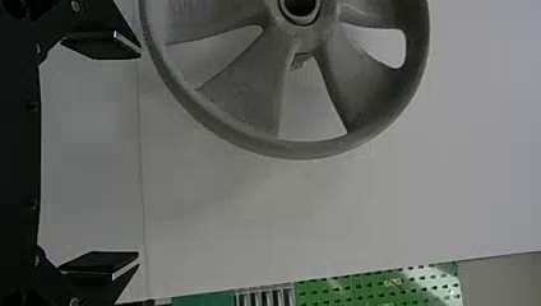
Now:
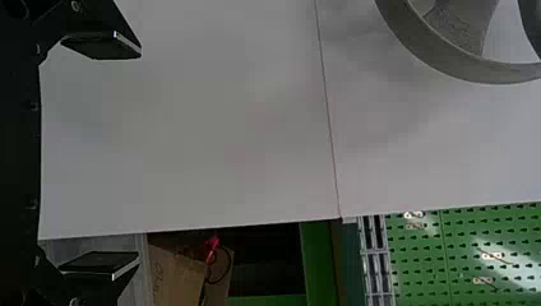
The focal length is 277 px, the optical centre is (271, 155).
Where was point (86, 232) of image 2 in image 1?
out of view
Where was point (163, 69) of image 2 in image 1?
out of view
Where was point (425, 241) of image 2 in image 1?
hidden
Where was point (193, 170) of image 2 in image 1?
out of view
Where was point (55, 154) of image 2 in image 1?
out of view
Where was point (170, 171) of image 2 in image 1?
out of view
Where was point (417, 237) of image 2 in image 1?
hidden
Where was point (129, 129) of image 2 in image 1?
out of view
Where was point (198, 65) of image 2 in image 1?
out of view
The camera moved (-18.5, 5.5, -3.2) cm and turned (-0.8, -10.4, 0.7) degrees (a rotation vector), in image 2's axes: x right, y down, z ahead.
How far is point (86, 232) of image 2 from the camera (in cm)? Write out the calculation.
In image 1: out of view, so can't triangulate
Depth by eye ≈ 44.6 cm
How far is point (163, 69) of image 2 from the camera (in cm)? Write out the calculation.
In image 1: out of view, so can't triangulate
Depth by eye ≈ 44.2 cm
